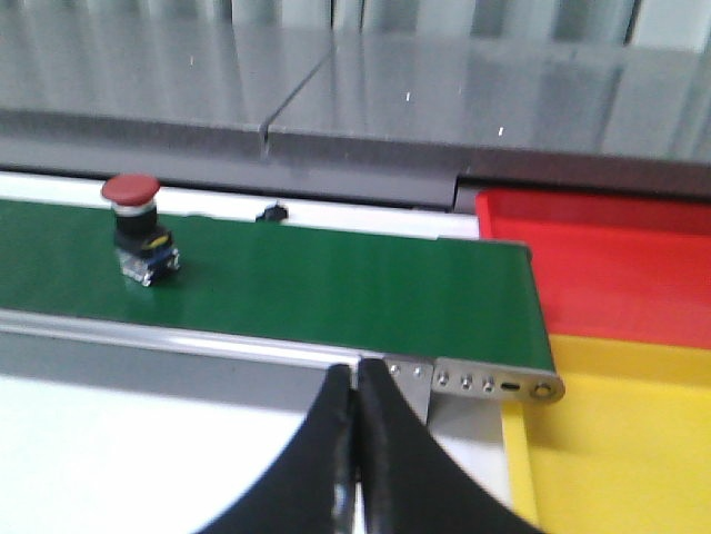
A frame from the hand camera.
Operator: Looking through the gripper camera, what's the vertical distance between the gripper's aim line and the yellow tray located at (x=623, y=446)? Tell me briefly.
Robot: Estimate: 18.5 cm down.
Operator: What direction, left or right, puts the gripper in line with the yellow tray located at (x=623, y=446)? Answer in a sentence.
Robot: I'm going with right.
Operator: What lateral offset do the fingertips have to make up to be aligned with the red button located at (x=138, y=227)? Tell me briefly.
Robot: Approximately 15.9 cm to the left.
